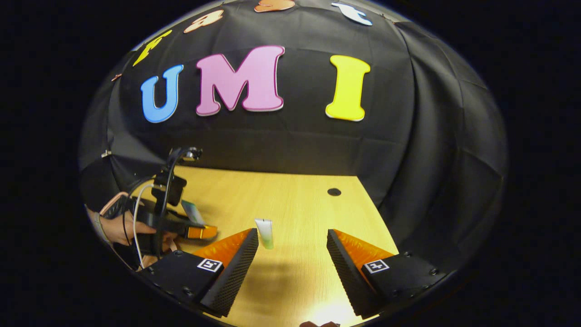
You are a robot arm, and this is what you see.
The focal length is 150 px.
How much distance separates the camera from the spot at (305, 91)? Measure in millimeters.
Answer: around 434 mm
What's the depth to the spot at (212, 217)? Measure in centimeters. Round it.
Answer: around 38 cm
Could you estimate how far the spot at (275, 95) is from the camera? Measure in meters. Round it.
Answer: around 0.44 m
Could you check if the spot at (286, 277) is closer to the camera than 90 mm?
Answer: no
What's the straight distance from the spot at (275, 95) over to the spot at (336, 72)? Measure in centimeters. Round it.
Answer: around 24 cm
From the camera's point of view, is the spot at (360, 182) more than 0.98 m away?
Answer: no
